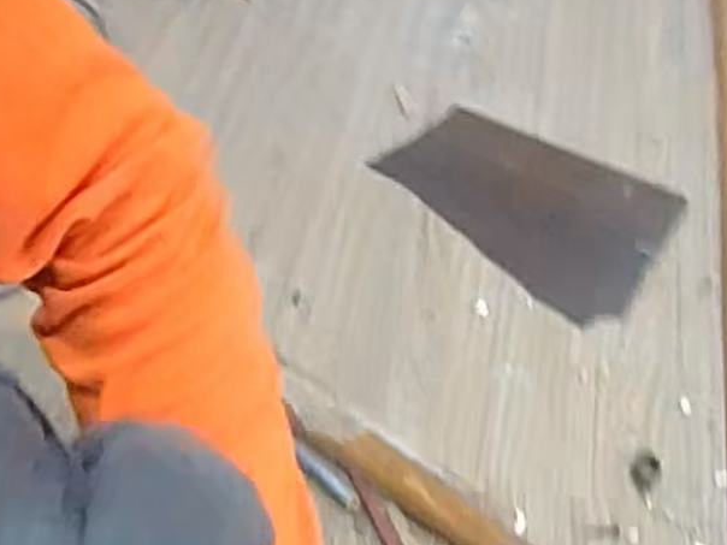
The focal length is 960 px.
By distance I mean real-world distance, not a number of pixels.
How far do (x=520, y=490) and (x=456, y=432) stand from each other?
0.059 m

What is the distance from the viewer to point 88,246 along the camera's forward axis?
0.332m

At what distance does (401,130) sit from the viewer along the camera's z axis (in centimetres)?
87.2

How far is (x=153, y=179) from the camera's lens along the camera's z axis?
1.091ft

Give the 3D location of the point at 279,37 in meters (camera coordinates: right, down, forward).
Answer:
(-0.085, -0.238, 0.961)

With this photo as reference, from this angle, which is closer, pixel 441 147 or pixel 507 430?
pixel 507 430

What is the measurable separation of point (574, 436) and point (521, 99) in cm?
34.6

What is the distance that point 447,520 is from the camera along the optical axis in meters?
0.616

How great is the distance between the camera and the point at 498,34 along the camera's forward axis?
943 millimetres

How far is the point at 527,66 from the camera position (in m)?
0.915

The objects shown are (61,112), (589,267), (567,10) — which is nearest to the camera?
(61,112)

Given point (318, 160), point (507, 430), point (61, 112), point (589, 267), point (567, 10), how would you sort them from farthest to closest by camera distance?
point (567, 10), point (318, 160), point (589, 267), point (507, 430), point (61, 112)

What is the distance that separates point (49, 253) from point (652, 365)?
51.0cm

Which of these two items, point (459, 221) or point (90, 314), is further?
point (459, 221)

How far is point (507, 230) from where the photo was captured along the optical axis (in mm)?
801

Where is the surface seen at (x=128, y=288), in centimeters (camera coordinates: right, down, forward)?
(-8.2, 0.5, 33.2)

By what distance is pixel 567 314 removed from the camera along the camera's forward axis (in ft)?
2.438

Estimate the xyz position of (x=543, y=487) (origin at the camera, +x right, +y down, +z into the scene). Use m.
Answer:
(0.121, 0.145, 0.654)

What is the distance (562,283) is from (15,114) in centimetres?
54.2

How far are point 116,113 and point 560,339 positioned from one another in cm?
47.3

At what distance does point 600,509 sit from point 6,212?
46.9 centimetres

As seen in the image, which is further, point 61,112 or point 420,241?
point 420,241

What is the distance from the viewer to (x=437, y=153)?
2.791ft
